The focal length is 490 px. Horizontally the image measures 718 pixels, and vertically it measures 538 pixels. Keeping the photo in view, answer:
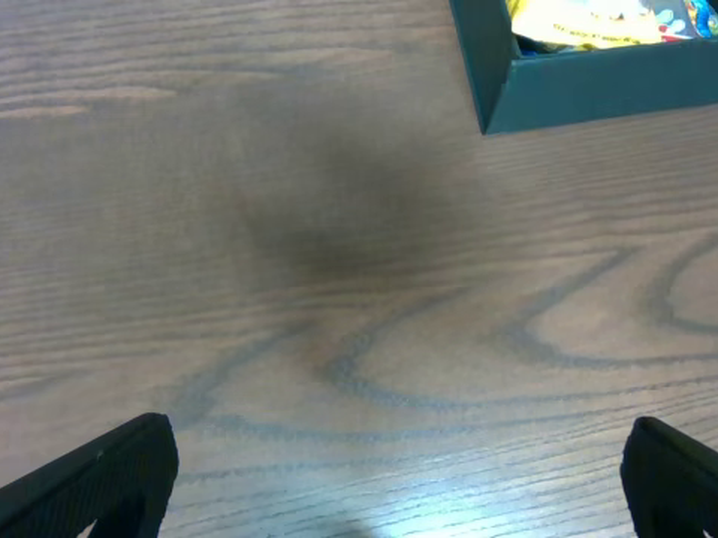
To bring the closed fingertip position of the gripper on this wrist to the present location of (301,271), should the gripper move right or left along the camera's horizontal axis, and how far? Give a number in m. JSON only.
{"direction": "left", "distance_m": 0.042}

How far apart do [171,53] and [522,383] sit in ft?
1.100

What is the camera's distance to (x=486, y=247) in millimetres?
313

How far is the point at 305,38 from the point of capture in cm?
36.1

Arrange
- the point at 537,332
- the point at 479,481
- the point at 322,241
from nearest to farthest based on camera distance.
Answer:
the point at 479,481
the point at 537,332
the point at 322,241

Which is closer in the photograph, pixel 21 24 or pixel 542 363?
pixel 542 363

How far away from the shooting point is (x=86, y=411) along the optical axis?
299mm

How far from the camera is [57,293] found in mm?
319

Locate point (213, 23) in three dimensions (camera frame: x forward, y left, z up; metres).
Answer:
(0.368, 0.107, 0.183)

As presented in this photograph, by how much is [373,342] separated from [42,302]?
20.9cm

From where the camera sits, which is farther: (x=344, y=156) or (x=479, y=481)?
(x=344, y=156)

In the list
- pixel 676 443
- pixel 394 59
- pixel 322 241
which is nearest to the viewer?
pixel 676 443

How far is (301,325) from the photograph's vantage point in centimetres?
30.6

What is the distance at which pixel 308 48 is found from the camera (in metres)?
0.358

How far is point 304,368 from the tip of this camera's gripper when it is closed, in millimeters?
209

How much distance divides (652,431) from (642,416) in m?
0.240

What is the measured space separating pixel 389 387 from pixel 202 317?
12.4cm

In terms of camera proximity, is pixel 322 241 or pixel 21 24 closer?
pixel 322 241

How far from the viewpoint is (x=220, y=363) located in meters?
0.302

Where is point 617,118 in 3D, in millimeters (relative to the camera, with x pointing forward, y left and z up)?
(332, -184, 107)

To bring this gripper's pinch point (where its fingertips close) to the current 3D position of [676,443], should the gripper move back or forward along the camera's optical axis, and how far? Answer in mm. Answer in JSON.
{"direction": "back", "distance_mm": 20}

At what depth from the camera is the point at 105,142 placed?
1.133 ft

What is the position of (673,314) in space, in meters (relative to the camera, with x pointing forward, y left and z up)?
(0.295, -0.202, -0.029)

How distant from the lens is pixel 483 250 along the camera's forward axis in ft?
1.024

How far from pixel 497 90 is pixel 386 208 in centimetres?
10.0

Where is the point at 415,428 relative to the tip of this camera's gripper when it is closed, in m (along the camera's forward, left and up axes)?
(0.191, -0.027, -0.061)

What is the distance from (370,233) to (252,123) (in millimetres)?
116
